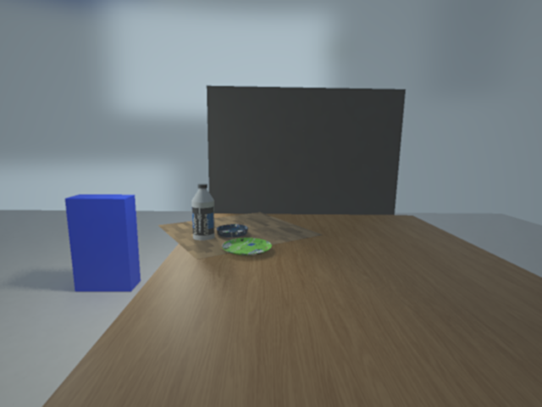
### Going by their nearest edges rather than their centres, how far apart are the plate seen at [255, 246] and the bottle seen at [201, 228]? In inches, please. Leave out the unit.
3

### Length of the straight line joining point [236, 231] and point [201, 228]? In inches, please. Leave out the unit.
6

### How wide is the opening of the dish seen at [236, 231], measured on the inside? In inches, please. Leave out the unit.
4

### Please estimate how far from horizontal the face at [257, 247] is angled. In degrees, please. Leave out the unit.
3

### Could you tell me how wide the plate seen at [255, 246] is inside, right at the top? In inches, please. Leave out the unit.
6

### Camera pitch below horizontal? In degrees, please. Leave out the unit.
11

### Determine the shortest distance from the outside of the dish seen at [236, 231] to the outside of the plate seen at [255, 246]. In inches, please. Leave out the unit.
2

